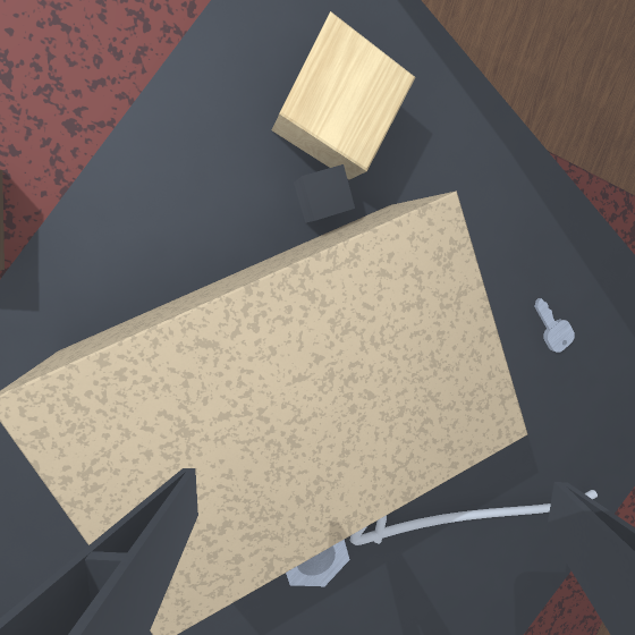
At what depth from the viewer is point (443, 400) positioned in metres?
0.183

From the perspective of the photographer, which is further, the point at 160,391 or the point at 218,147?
the point at 218,147

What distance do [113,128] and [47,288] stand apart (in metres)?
0.084

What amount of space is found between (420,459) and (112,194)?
19.6 centimetres

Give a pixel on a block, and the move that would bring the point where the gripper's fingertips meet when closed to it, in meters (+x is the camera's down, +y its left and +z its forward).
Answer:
(324, 193), offset (-0.106, 0.009, 0.103)

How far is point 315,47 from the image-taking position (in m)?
0.179

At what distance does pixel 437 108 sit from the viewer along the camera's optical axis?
8.96 inches

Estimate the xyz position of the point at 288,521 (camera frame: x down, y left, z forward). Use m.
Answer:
(0.089, 0.013, 0.175)

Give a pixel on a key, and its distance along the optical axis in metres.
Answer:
[555, 329], 0.272 metres

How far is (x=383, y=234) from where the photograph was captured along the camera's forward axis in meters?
0.161

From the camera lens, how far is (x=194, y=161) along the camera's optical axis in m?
0.202

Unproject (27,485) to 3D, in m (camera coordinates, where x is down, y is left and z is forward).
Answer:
(0.089, 0.153, 0.211)

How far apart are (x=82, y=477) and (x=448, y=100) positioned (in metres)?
0.259

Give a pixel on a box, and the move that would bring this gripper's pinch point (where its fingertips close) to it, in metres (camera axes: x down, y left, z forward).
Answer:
(280, 400), offset (-0.009, 0.028, 0.068)

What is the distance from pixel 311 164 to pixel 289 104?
0.039 meters

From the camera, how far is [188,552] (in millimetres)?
166

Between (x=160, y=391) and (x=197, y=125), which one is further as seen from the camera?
(x=197, y=125)

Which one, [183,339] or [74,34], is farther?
[74,34]

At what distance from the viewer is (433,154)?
23.2 cm

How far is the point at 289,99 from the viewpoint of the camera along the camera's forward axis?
0.180m
